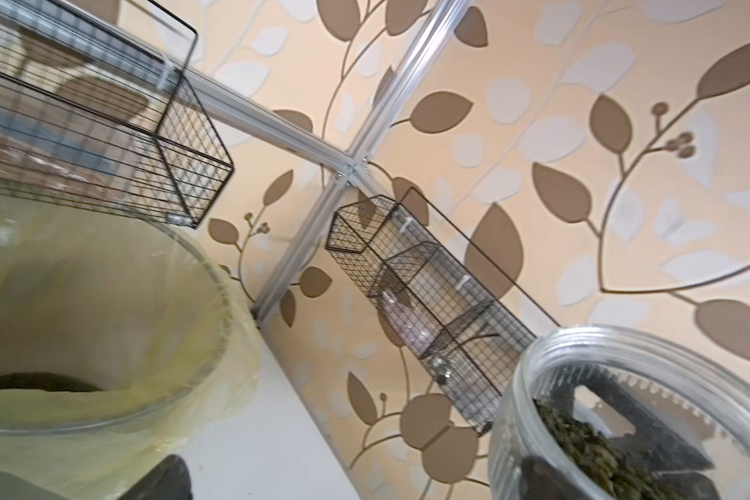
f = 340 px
<question>Along the gripper's forward direction, how far do the fingertips have left to the yellow-lined bin at x=210, y=317?
1: 9.6 inches
2: 6.3 inches</question>
<answer>1</answer>
<question>How far across, left or right, is the yellow-lined bin at x=210, y=317 from the jaws?
1: 6.1 inches to the left
2: 6.1 inches to the right</question>
<answer>1</answer>
